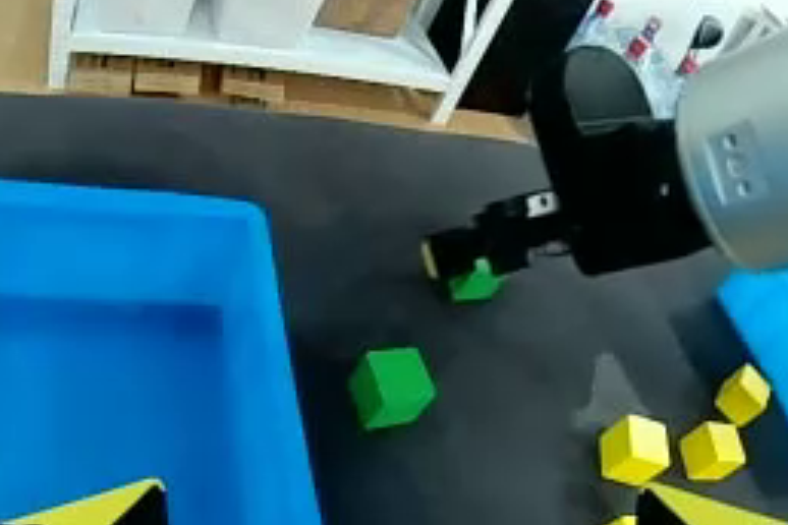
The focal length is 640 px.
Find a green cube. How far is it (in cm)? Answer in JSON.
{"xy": [392, 389], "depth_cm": 31.3}
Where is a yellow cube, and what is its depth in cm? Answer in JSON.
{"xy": [636, 441], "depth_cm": 34.5}
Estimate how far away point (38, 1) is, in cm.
157.4
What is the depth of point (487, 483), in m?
0.33
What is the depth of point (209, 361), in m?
0.31
